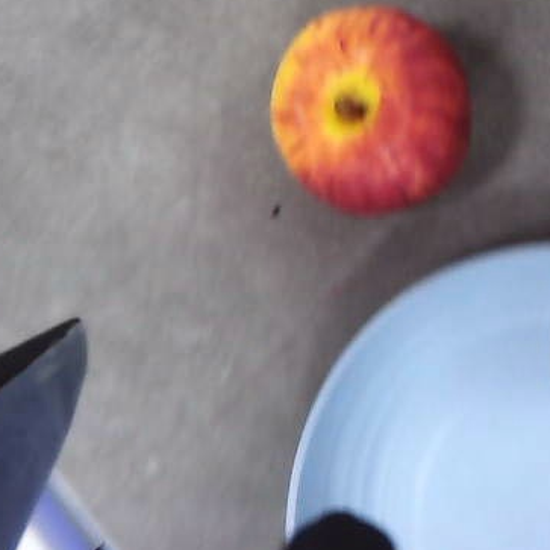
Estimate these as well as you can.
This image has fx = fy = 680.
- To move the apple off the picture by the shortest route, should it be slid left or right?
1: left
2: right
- 2
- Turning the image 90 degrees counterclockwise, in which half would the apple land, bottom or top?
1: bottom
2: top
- 2
